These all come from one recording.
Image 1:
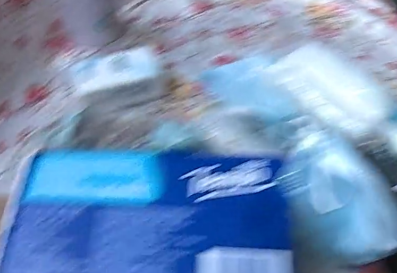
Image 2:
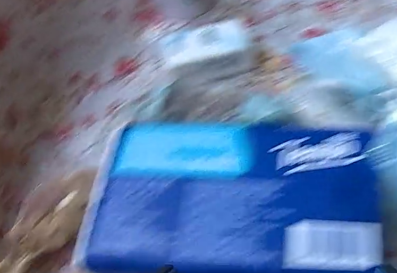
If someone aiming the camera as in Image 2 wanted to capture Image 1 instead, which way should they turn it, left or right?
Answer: Right.
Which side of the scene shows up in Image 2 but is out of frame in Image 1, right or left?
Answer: Left.
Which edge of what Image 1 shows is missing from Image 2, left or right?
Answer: Right.
